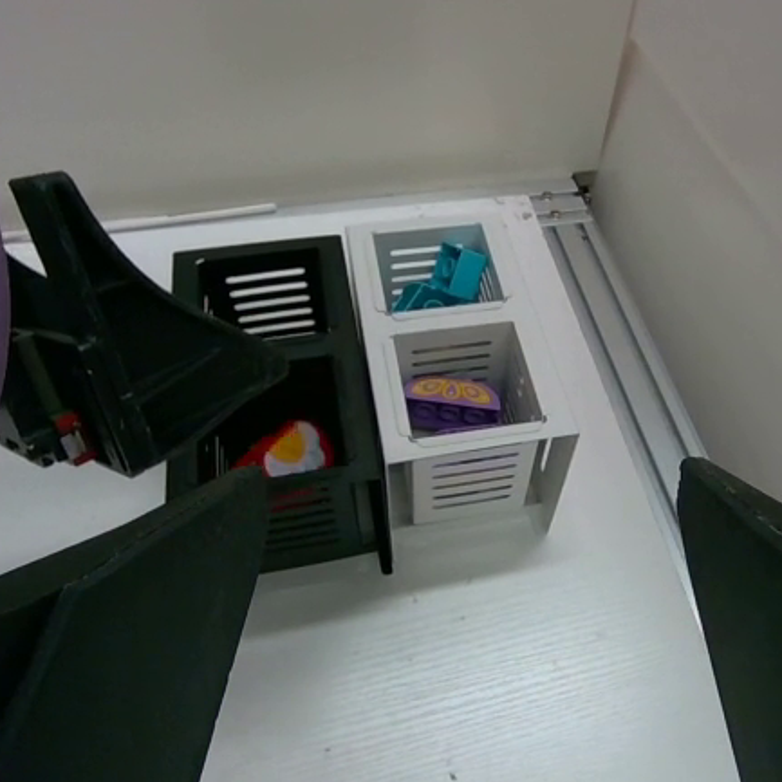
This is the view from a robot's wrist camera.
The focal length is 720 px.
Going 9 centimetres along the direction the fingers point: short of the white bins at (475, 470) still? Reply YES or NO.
YES

